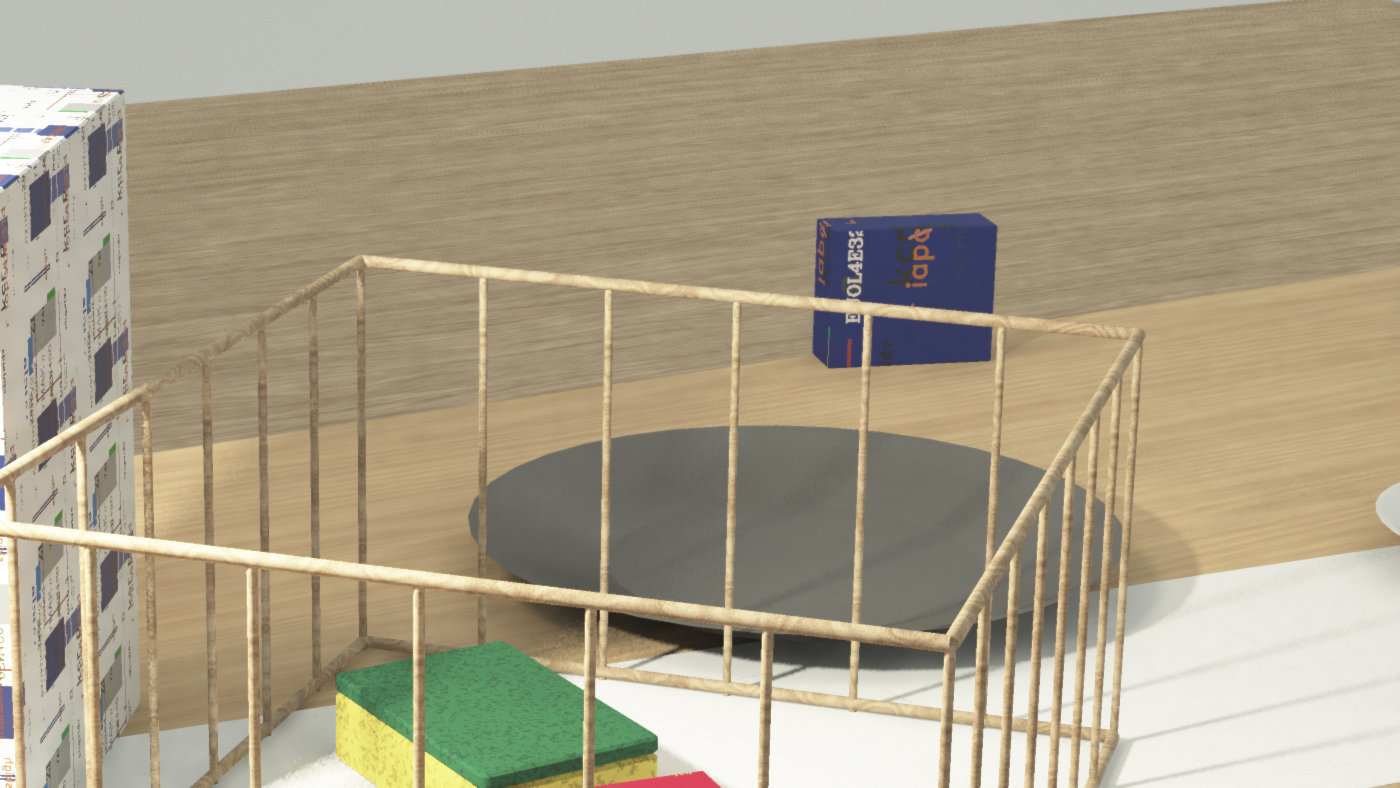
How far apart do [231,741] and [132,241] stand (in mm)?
3743

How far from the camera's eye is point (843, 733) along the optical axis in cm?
115.9

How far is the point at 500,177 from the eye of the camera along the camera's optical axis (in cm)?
528.2

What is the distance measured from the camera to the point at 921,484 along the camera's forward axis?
1.401 metres

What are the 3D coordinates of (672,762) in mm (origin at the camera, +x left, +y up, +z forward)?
(10, -128, 1130)

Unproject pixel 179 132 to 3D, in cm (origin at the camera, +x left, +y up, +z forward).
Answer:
(89.1, 44.8, 556.1)

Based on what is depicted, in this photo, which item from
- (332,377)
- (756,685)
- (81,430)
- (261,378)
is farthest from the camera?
(332,377)

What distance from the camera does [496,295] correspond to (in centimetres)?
455.1

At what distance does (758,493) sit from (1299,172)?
4205mm

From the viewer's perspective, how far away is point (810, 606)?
127.3 cm

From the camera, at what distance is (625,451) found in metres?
1.411

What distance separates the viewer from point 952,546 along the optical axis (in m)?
1.347

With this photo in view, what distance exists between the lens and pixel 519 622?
126.1 centimetres

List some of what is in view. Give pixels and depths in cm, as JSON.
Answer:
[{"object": "box", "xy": [904, 276], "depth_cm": 161.5}, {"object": "sponge", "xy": [483, 725], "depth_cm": 107.4}]

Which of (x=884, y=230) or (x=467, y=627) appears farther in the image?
(x=884, y=230)

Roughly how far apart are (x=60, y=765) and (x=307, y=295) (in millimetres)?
188

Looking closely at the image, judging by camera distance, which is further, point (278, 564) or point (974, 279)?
point (974, 279)

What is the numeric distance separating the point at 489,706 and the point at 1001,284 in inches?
143.13
